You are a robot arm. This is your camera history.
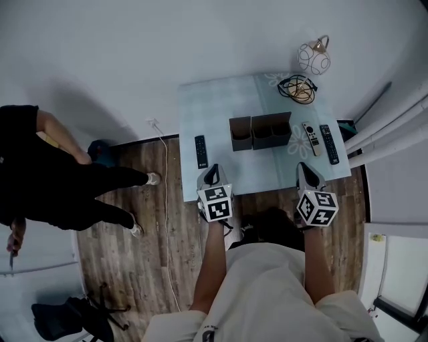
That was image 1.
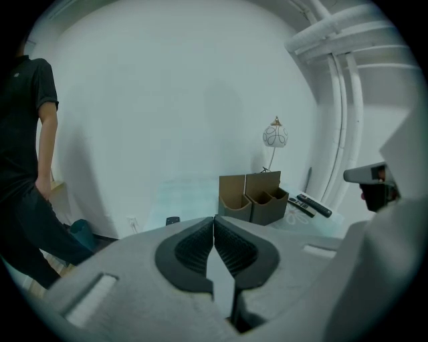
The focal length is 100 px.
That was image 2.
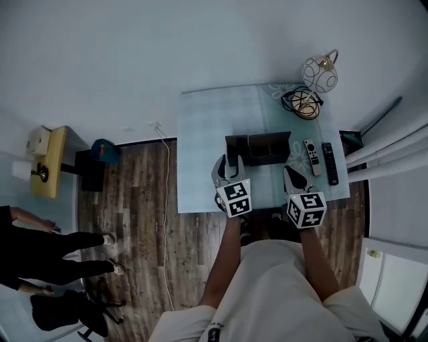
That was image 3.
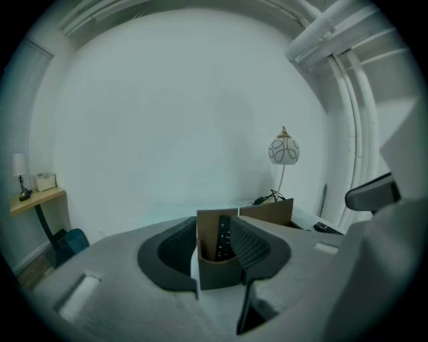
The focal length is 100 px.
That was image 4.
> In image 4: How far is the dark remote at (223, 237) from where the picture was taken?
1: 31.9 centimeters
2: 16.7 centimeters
2
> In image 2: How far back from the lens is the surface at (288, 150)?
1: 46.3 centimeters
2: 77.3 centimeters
2
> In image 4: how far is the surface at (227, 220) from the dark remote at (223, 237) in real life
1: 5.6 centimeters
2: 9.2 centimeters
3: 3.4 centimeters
3
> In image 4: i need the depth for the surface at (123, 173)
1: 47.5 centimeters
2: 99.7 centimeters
1
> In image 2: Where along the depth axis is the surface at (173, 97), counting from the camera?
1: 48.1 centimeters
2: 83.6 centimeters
1
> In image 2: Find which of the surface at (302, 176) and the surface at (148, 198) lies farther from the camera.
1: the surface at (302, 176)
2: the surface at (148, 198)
1
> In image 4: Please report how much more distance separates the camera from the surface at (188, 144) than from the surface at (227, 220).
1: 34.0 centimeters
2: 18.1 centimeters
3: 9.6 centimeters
1
